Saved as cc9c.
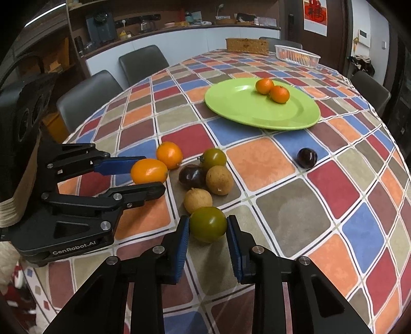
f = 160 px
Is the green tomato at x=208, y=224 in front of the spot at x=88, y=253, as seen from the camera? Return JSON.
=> {"result": true}
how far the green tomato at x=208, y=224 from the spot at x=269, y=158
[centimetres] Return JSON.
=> {"result_cm": 12.3}
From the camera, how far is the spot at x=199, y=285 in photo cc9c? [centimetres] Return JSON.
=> {"result_cm": 11.0}
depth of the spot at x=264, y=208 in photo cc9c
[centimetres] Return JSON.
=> {"result_cm": 14.7}
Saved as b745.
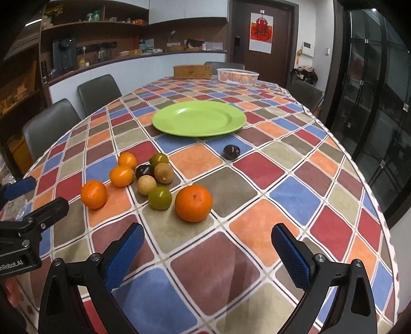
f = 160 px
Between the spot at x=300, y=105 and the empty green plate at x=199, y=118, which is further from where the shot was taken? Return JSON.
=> {"result": "spot at x=300, y=105"}
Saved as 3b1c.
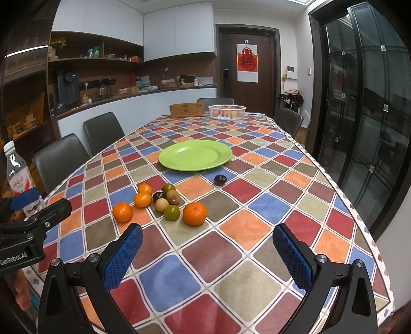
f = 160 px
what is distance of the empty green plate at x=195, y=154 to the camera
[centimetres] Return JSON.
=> {"result_cm": 49.6}
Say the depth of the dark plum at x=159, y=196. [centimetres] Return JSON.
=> {"result_cm": 30.0}
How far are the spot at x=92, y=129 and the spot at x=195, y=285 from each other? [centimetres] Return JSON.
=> {"result_cm": 126.5}
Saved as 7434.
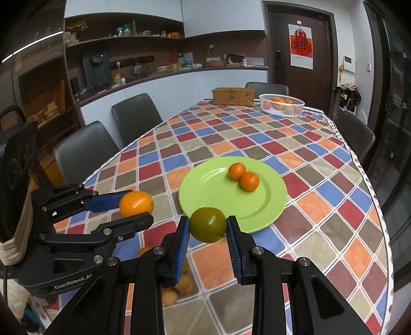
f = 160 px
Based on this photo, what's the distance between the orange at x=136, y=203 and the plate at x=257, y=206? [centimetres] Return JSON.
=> {"result_cm": 22.4}
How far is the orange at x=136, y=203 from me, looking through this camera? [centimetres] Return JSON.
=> {"result_cm": 13.9}
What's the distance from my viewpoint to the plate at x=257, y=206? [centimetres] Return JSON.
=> {"result_cm": 29.0}
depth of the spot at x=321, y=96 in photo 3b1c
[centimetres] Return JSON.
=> {"result_cm": 137.1}
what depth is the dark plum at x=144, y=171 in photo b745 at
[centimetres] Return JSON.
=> {"result_cm": 20.4}
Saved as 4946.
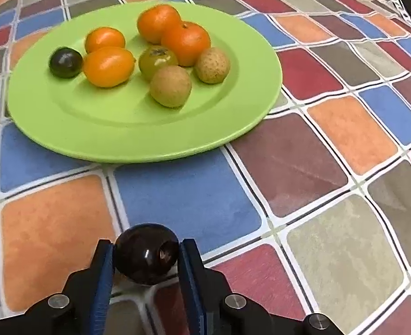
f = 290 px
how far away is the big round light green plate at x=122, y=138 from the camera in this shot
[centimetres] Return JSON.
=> {"result_cm": 16.0}
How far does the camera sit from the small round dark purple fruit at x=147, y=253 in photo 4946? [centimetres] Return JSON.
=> {"result_cm": 11.0}
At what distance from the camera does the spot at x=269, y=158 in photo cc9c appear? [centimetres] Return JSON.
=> {"result_cm": 18.6}
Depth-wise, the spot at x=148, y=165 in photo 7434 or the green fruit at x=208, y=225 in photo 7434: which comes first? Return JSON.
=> {"result": "green fruit at x=208, y=225 in photo 7434"}
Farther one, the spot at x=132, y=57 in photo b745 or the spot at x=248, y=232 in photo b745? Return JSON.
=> {"result": "spot at x=132, y=57 in photo b745"}
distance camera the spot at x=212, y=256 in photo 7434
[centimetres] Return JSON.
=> {"result_cm": 22.9}
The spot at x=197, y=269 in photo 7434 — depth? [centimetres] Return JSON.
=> {"result_cm": 21.3}
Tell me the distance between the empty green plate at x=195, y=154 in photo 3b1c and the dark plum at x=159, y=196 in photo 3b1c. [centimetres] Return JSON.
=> {"result_cm": 23.1}
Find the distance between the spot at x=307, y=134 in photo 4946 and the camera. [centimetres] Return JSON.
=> {"result_cm": 19.8}
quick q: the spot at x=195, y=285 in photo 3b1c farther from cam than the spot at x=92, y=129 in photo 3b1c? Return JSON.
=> {"result": false}
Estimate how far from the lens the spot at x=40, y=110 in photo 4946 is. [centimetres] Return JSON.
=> {"result_cm": 16.9}
